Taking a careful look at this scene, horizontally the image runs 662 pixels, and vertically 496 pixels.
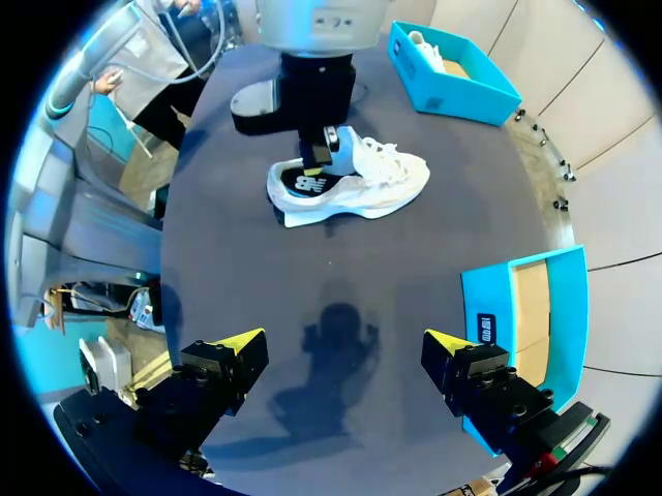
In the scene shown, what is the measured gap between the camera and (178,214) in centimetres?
39.0

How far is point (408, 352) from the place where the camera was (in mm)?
357

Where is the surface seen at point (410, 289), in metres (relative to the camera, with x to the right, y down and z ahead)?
(0.116, 0.064, 0.376)

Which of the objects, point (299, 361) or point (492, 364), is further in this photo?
point (299, 361)

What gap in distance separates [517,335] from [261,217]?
615 millimetres

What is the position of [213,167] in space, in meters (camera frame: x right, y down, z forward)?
(-0.306, -0.202, 0.411)

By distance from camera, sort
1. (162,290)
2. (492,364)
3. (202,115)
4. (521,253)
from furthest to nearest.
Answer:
(202,115) → (521,253) → (162,290) → (492,364)

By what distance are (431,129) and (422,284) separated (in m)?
0.372

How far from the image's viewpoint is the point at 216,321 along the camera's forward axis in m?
0.356

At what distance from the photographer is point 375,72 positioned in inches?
18.71

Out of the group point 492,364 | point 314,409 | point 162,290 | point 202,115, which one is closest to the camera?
point 492,364

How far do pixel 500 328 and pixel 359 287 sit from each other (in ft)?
0.818

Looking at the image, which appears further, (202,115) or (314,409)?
(202,115)

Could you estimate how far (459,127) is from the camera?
446 millimetres

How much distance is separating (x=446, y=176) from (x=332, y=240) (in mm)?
285

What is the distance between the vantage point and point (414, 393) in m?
0.343

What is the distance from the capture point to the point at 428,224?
0.398 m

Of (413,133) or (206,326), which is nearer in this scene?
(206,326)

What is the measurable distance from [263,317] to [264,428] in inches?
9.84

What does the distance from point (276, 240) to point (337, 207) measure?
0.425 ft

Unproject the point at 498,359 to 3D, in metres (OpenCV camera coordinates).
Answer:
(0.069, 0.047, 0.072)

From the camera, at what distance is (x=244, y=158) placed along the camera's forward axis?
41.5 centimetres

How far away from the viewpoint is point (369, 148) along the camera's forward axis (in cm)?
29.1
